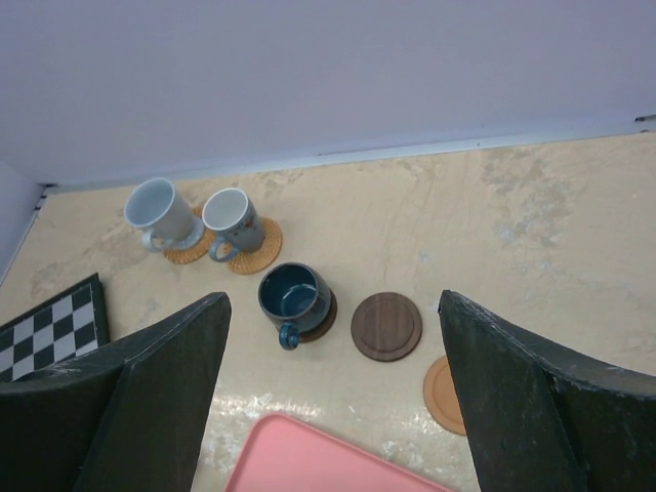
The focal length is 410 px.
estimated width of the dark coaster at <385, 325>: 8.7cm.
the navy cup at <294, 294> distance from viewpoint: 55.3cm.
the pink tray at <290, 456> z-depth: 46.6cm.
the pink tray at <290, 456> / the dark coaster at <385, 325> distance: 19.0cm.
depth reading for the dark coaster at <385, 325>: 50.7cm.
